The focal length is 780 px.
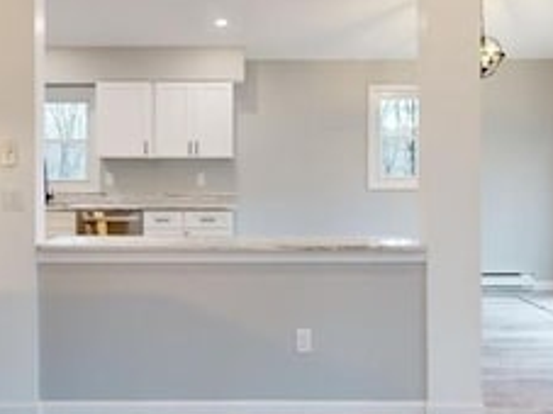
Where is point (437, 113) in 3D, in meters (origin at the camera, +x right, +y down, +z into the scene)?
(0.75, -0.45, 3.71)

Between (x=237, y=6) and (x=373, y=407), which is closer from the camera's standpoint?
(x=373, y=407)

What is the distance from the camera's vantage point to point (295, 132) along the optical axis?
770cm

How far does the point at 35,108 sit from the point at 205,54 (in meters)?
3.76

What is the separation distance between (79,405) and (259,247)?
1157mm

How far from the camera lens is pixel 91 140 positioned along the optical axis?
7.44 meters

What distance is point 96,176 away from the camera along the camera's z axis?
294 inches

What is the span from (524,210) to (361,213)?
63.3 inches

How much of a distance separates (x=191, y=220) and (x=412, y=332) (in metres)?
3.59

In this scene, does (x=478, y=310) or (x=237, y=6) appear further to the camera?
(x=237, y=6)

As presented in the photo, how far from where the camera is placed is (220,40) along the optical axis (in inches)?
280

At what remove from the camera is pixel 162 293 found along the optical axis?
12.4 ft

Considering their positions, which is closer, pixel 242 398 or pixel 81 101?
pixel 242 398

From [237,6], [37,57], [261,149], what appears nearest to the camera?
[37,57]

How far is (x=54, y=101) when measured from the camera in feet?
24.3

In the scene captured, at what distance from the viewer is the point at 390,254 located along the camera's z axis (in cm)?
379

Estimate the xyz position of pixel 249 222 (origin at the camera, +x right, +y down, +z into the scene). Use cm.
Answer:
(-28, 15, 771)

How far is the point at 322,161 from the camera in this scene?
25.4 feet

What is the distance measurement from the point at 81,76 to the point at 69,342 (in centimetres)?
397

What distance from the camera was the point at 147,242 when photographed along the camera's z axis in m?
3.82

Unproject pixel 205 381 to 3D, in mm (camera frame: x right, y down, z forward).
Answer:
(-350, 838, 3819)

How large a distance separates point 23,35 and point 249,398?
6.73 ft

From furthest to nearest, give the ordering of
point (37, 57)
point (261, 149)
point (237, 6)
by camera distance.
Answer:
1. point (261, 149)
2. point (237, 6)
3. point (37, 57)
